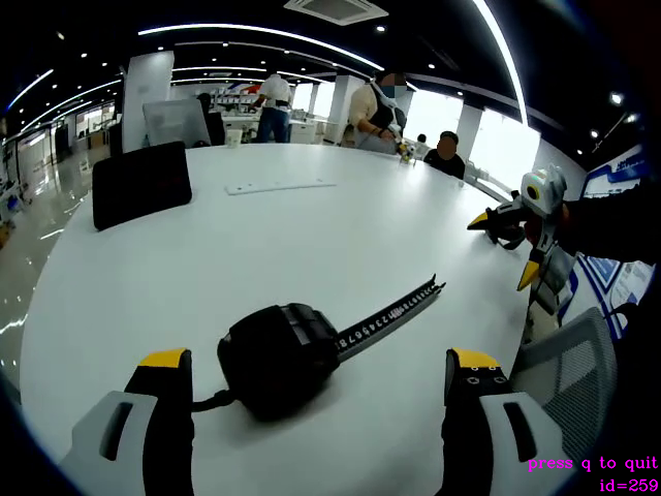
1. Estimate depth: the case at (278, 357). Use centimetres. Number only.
10.9
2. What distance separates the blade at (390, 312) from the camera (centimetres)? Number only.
24.1
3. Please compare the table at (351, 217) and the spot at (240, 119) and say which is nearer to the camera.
table at (351, 217)
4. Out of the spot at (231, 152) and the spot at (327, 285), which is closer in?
spot at (327, 285)
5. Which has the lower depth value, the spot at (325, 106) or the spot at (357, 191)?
spot at (357, 191)
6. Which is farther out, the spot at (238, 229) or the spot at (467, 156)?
spot at (467, 156)
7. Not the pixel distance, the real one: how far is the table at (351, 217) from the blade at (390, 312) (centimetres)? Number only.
25.8
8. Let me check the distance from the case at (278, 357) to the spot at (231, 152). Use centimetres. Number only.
88.5
